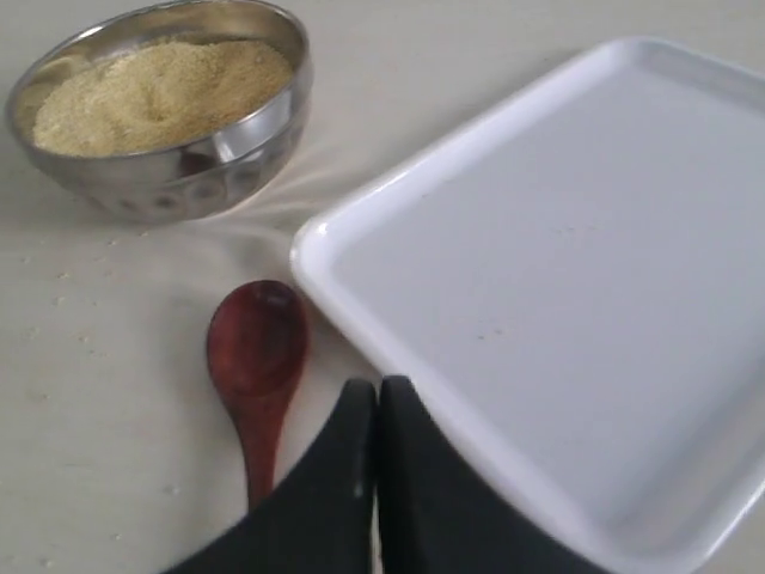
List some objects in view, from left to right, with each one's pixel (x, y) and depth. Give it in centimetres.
yellow granular food: [171, 92]; 30.4 cm
metal bowl: [210, 175]; 24.5 cm
red wooden spoon: [258, 336]; 23.1 cm
white plastic tray: [569, 280]; 25.2 cm

